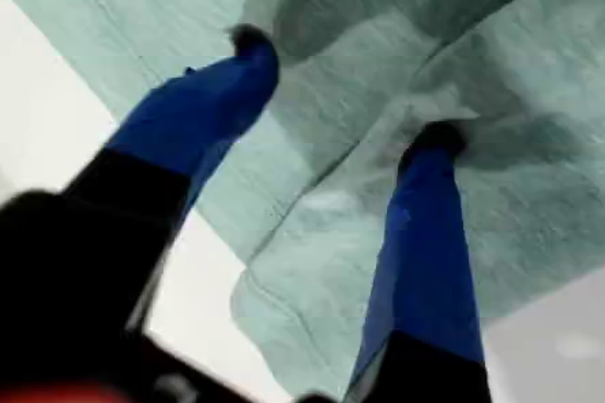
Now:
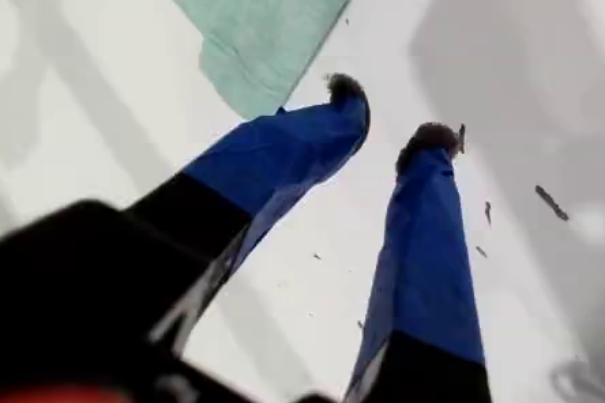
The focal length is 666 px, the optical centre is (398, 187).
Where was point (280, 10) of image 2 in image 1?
[343, 263]
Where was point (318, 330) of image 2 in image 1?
out of view
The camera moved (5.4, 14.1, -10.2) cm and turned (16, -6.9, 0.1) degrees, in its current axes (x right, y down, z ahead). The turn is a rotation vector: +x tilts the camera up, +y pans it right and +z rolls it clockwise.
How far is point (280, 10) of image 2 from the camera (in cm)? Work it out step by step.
Match in image 1: (343, 263)
Lens distortion: small
With the camera's turn undone = (343, 263) rotated by (-16, 6.9, -0.1) degrees = (423, 463)
Shift in y = 463 - 10 = 453 px
Pixels from centre = 463 - 187 = 276 px
Depth = (focal length · move down - pixels from centre · move ahead) / shift = (666 · 14.1 - 276 · (-10.2)) / 453 = (9390.6 - (-2815.2)) / 453 = 12205.8 / 453 = 26.9 cm
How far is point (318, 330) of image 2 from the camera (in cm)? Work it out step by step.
Match in image 1: out of view, so can't triangulate
Estimated depth ≈ 32.3 cm
